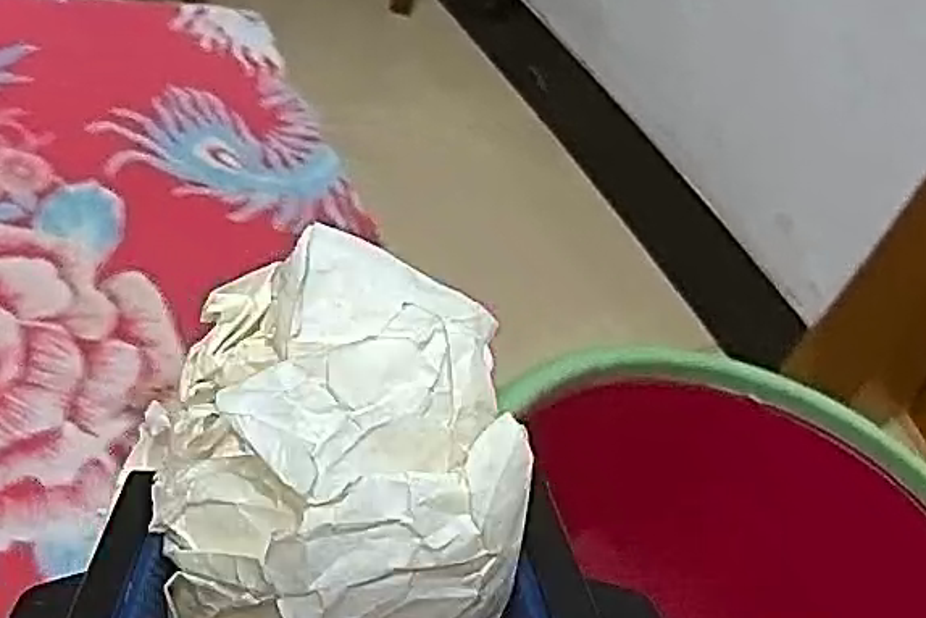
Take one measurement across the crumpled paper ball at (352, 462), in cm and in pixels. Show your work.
Physical span ≈ 3.7 cm
Edge pixels: (156, 496), (525, 434)
Apparent span = √((525 - 156)² + (496 - 434)²) = 374 px
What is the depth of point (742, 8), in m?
1.235
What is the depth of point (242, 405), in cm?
9.5
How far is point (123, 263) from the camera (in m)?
0.302
